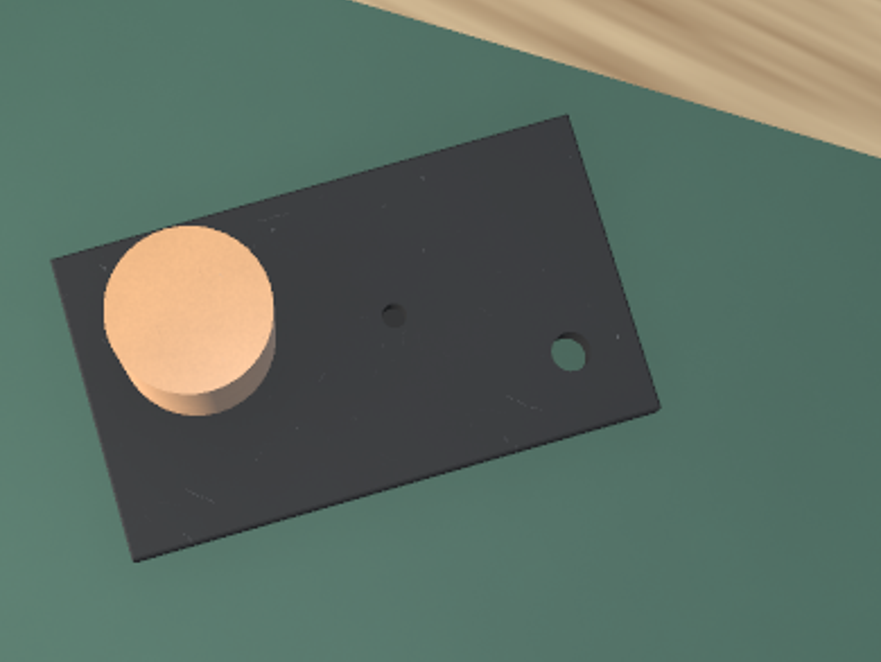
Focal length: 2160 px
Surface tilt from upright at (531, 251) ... 90°
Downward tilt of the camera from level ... 81°
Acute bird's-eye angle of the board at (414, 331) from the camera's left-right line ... 17°
